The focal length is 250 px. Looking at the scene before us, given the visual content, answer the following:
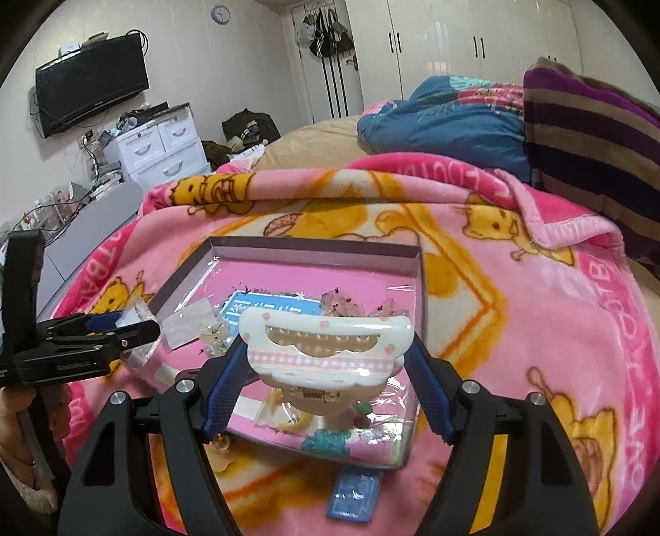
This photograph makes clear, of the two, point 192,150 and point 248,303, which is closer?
point 248,303

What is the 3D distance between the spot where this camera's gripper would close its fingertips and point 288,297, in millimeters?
163

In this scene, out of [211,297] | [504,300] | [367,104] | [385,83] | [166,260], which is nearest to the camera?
[504,300]

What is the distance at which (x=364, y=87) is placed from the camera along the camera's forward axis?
6.535 ft

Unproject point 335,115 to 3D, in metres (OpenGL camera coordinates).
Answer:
(0.086, 1.995, -2.789)

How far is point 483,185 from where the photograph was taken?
356 mm

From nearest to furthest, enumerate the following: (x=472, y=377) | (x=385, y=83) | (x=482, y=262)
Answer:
(x=472, y=377) < (x=482, y=262) < (x=385, y=83)

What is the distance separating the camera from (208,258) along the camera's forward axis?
35.6 centimetres

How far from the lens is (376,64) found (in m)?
1.774

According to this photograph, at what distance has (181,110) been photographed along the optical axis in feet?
3.624

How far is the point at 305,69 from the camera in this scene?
2.437 meters

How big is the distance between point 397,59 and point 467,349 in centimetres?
257.5

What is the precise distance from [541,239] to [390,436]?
34.3 centimetres

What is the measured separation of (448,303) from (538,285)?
0.426 feet

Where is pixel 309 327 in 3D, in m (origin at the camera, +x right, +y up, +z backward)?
(-0.008, -0.022, -0.101)

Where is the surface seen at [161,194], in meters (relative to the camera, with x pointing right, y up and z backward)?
(-0.380, 0.177, -0.467)

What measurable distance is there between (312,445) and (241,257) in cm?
27.5

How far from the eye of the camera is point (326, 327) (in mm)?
100

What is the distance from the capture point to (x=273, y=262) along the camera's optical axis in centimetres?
34.2

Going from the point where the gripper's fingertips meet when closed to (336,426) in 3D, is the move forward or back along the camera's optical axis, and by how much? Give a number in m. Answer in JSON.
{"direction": "forward", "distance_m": 0.045}

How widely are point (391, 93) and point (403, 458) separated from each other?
2.651 meters

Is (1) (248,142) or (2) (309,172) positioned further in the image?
(1) (248,142)

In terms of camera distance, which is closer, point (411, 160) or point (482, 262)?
point (482, 262)

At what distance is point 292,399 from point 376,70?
8.765ft

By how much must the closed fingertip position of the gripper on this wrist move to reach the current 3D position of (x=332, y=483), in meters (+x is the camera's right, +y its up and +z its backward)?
(0.002, -0.119, -0.010)

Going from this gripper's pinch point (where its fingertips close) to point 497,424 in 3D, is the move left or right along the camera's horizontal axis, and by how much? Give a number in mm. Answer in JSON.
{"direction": "right", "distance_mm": 52}

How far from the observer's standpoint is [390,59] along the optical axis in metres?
1.694
